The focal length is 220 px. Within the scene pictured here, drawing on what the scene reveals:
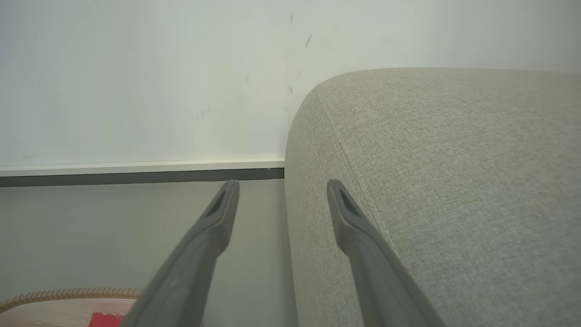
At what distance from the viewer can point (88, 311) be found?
272 millimetres

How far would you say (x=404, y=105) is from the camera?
20.2cm

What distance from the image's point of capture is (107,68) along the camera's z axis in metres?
0.40

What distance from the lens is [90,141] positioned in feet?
1.64

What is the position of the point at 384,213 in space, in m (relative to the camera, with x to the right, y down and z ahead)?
(0.059, 0.020, 0.137)

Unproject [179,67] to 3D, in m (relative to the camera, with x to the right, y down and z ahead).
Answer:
(-0.211, -0.219, 0.414)

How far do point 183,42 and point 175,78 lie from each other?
71 millimetres

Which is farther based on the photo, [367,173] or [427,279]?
[367,173]

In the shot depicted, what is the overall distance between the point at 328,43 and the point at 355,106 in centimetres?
25.8

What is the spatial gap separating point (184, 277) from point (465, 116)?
22.4cm

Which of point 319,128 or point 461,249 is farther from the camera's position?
point 319,128

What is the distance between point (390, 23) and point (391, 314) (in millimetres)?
492

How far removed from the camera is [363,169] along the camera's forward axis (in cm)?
16.6

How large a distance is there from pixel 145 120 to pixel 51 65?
0.608 feet

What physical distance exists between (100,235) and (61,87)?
316 mm

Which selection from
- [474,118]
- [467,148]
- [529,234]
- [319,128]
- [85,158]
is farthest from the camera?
[85,158]

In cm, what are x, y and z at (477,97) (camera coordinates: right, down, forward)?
(17.8, -8.0, 20.1)

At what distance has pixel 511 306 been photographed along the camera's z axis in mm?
85

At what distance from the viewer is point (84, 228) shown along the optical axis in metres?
0.48

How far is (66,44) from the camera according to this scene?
370 mm

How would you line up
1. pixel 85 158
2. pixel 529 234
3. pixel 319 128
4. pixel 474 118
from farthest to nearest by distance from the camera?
pixel 85 158 → pixel 319 128 → pixel 474 118 → pixel 529 234

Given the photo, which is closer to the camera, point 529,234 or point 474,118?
point 529,234

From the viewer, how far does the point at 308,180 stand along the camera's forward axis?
0.733ft
